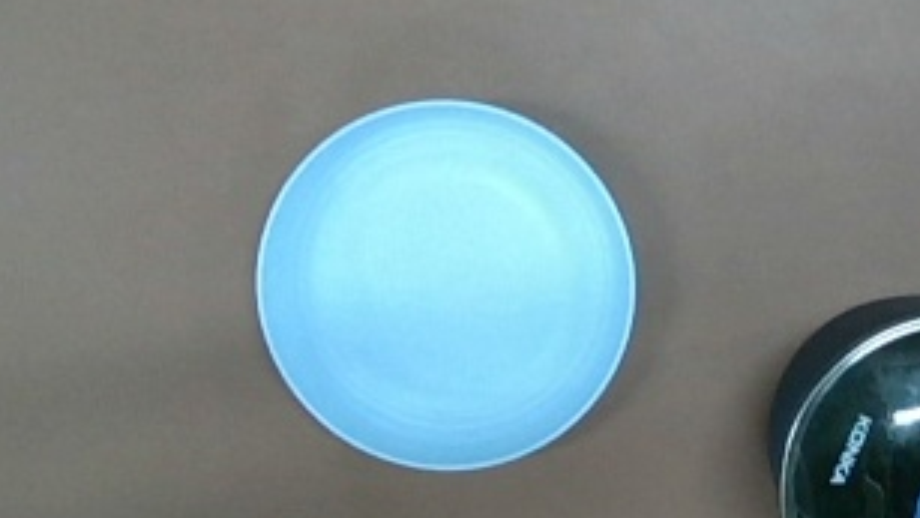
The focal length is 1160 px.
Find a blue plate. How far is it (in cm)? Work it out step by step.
Location: (448, 273)
Edges: (259, 284), (633, 284)
Size in pixels = 633 - 259 = 374 px
Real size ≈ 19.8 cm
Depth = focal length × real size / size in pixels = 1160 × 19.8 / 374 = 61.4 cm
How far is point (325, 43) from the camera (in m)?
0.621
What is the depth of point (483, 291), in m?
0.633
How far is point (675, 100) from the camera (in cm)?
62.6
